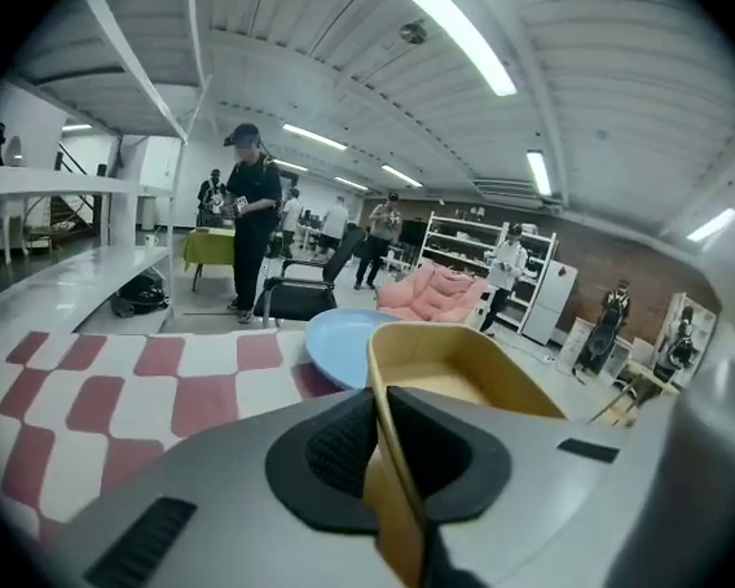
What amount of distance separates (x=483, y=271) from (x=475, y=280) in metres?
2.78

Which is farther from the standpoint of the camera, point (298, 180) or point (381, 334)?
point (298, 180)

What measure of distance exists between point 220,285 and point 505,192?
5241 millimetres

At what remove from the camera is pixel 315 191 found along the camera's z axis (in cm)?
515.0

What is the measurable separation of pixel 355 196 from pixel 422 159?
242.6 cm

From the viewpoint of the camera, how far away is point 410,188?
17.577 ft

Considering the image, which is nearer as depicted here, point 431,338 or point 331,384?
point 431,338

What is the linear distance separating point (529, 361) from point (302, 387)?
3059mm

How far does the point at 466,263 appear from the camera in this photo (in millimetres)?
4072

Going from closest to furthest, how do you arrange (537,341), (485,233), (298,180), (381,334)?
(381,334)
(537,341)
(485,233)
(298,180)

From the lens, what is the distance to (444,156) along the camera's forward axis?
9.524ft

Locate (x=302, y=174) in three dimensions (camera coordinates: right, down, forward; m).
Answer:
(-1.843, -3.314, 4.817)

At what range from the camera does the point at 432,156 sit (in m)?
3.28

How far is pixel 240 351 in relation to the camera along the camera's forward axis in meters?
0.26

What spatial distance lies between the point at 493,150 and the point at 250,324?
13.410ft

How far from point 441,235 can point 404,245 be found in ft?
4.03

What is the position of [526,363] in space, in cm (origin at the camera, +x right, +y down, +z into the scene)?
(208.7, 92.7, 204.2)

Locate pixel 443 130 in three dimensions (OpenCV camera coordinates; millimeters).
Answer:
(1136, -2554, 2363)

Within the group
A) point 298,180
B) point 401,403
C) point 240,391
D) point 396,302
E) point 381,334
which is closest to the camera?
point 401,403

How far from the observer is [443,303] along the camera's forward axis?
1.54 metres

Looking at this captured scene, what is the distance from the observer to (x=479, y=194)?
3.98 meters

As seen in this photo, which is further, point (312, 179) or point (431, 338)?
point (312, 179)

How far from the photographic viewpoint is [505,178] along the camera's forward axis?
305.4 cm
